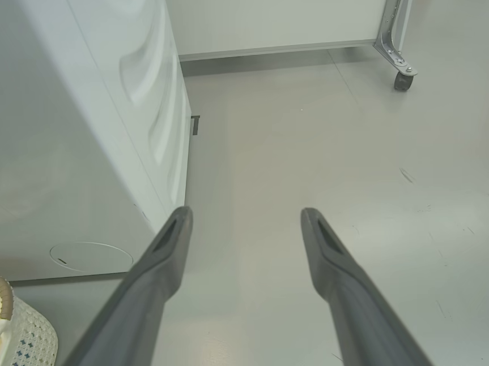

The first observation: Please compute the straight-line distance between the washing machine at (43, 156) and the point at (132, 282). 0.232 m.
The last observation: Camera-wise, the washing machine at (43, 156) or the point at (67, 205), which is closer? The washing machine at (43, 156).
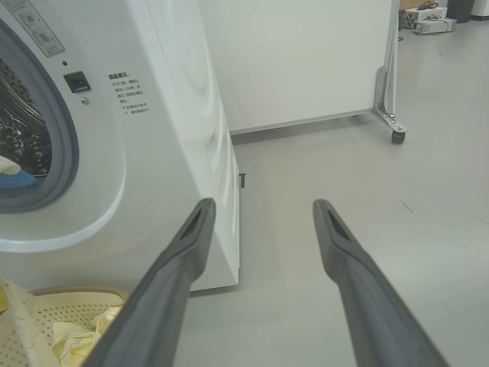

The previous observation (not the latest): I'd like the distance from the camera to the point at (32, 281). 0.461 m.
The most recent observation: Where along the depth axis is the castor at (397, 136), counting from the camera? 0.902 m.
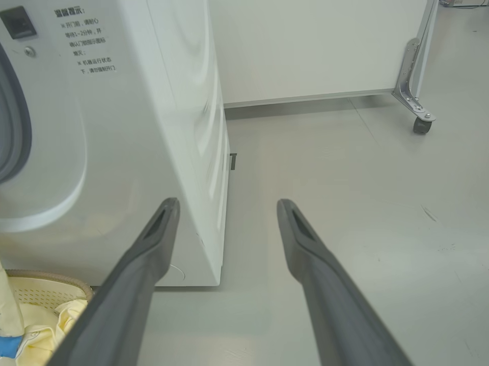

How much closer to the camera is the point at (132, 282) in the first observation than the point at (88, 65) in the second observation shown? 0.203 m.
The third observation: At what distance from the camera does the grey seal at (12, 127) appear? 0.233 m.
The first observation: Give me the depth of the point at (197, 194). 0.587 m.
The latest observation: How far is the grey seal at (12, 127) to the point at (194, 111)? 0.209 m.
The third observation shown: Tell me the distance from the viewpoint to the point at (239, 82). 0.867 m.
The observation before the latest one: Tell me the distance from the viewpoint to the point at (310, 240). 0.640 m.
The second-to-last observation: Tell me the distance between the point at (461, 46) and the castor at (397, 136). 1.654 m.
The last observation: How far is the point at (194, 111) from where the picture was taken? 0.342 m.
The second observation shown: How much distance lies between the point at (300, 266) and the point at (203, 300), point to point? 0.235 m.
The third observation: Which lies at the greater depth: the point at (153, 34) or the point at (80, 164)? The point at (80, 164).
